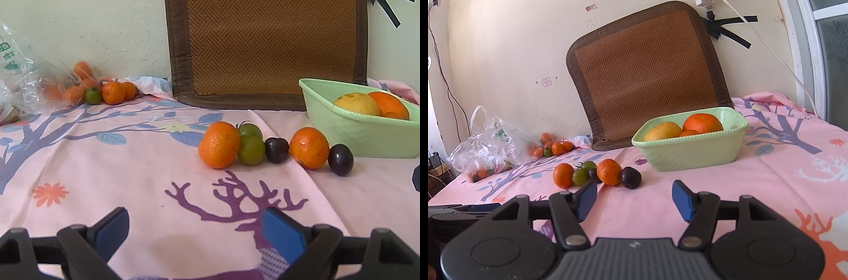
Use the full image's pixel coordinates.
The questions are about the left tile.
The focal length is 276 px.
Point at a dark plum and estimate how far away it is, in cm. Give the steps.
Pixel: (276, 150)
Edge pixels: (276, 137), (276, 163)
Apparent span = 163 - 137 = 26 px
True span ≈ 2.5 cm
Depth = focal length · true span / apparent span = 276 · 2.5 / 26 = 26.5 cm
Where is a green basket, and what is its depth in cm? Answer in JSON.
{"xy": [377, 134], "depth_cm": 25.3}
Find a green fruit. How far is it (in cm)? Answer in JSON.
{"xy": [92, 96], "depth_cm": 41.0}
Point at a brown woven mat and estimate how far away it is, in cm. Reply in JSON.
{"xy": [266, 15], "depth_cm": 43.4}
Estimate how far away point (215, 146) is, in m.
0.235
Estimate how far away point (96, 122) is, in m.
0.339
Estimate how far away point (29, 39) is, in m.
0.432
